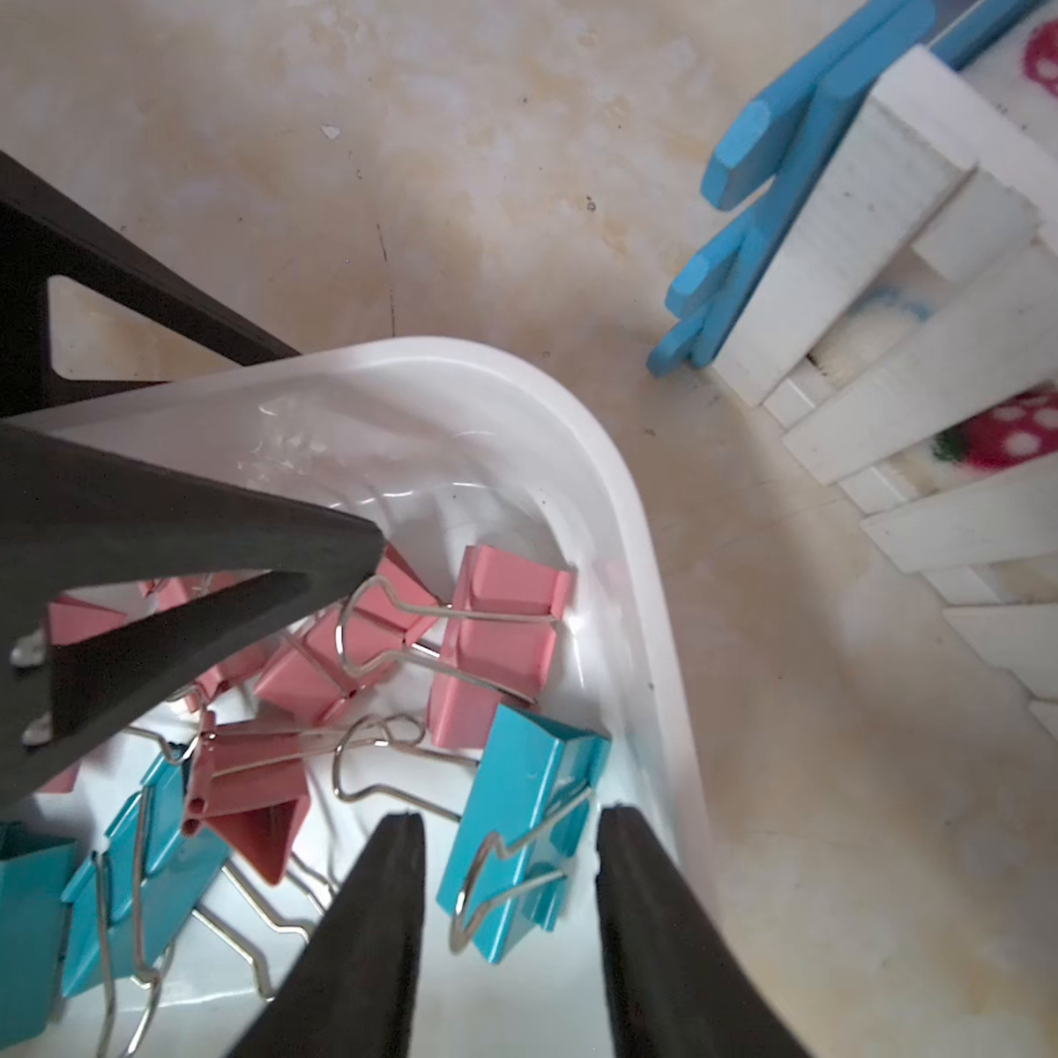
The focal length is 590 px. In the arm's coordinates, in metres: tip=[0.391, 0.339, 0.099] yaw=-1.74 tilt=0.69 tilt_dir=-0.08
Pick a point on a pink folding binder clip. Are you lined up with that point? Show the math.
Pink folding binder clip: pixel (247, 799)
Going straight down, the gripper lands at: (520, 793)
Error right in the picture ≈ -0.066 m
Error up in the picture ≈ -0.001 m
Picture right, in the arm's axes = (cos(yaw), sin(yaw)) = (cos(-1.74), sin(-1.74)) = (-0.168, -0.986)
Picture up, in the arm's axes = (-sin(yaw), cos(yaw)) = (0.986, -0.168)
Move = error right × picture right + error up × picture up = -0.066 × (-0.168, -0.986) + (-0.001) × (0.986, -0.168) = (0.010, 0.065) m
New position = tip + move = (0.391, 0.339) + (0.010, 0.065) = (0.401, 0.404) m
Length of the move = √(0.010² + 0.065²) = 0.066 m
Lined up (within 0.02 m)? 0.066 ≥ 0.02, so no
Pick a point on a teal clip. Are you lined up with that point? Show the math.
Teal clip: pixel (540, 765)
Going straight down, the gripper lands at: (520, 793)
Error right in the picture ≈ 0.005 m
Error up in the picture ≈ 0.006 m
Picture right, in the arm's axes = (cos(yaw), sin(yaw)) = (cos(-1.74), sin(-1.74)) = (-0.168, -0.986)
Picture up, in the arm's axes = (-sin(yaw), cos(yaw)) = (0.986, -0.168)
Move = error right × picture right + error up × picture up = 0.005 × (-0.168, -0.986) + 0.006 × (0.986, -0.168) = (0.005, -0.006) m
New position = tip + move = (0.391, 0.339) + (0.005, -0.006) = (0.396, 0.333) m
Length of the move = √(0.005² + (-0.006)²) = 0.008 m
Lined up (within 0.02 m)? 0.008 < 0.02, so yes
